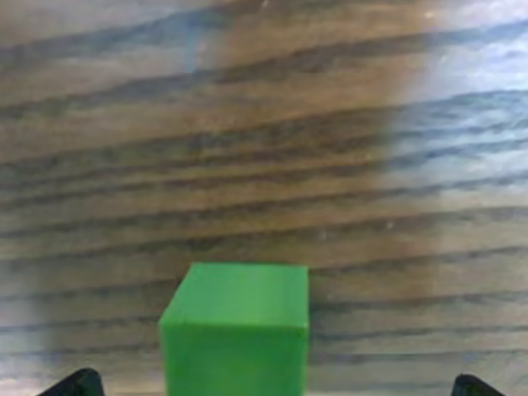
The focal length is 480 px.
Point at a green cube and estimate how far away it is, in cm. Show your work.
Position in the image: (234, 348)
Endpoints: (162, 346), (307, 354)
Span in pixels = sqrt((307 - 162)^2 + (354 - 346)^2) = 145 px
Actual span ≈ 2.6 cm
Distance = focal length * actual span / span in pixels = 480 * 2.6 / 145 = 8.6 cm
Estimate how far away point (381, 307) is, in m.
0.109
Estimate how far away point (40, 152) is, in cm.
9.9
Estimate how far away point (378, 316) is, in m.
0.110
